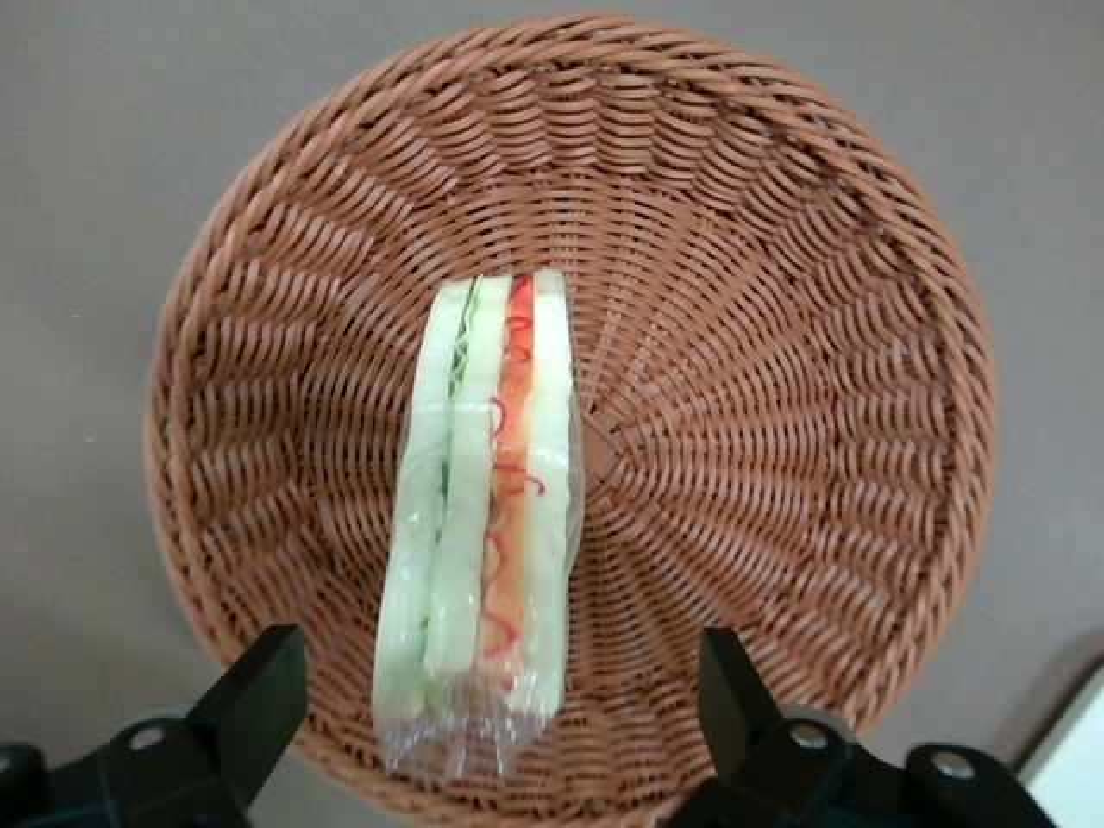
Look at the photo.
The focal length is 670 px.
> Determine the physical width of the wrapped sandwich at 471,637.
51 mm
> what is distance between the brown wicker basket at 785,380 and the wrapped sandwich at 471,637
167 mm
